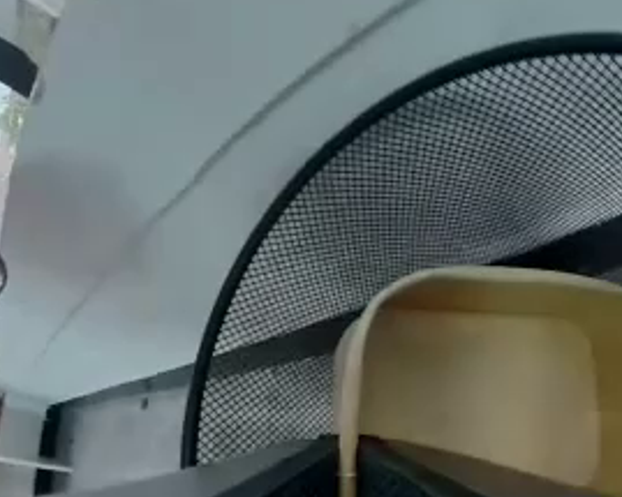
Looking at this photo, is the spot at (156, 412) farther from the camera than the spot at (311, 47)? Write 1 for yes and 0 for no. 1
What depth would a depth sensor at the camera report for the tan container seen at (516, 377)? Give it in m. About 0.131 meters.
From the camera, how far is the spot at (563, 338)? Give it in m. About 0.135 meters.
Estimate the camera's range to the spot at (193, 197). Give it in m. About 0.222 meters.
